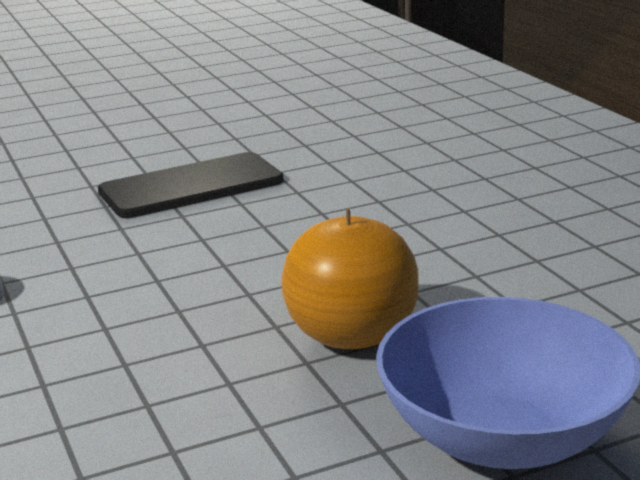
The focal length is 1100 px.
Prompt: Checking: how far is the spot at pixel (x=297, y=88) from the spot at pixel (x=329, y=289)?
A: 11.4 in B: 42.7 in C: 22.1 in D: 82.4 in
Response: C

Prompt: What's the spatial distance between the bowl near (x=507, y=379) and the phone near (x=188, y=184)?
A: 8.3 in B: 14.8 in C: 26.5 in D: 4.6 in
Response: B

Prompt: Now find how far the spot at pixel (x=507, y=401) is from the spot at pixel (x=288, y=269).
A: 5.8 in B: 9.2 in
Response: A

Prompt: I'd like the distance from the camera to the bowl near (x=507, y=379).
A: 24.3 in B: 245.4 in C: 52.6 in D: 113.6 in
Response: A

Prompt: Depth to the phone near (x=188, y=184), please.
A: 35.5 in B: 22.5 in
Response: A

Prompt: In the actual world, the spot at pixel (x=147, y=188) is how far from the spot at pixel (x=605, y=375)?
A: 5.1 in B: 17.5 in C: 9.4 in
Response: B

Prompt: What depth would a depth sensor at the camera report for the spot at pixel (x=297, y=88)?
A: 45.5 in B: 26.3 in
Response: A

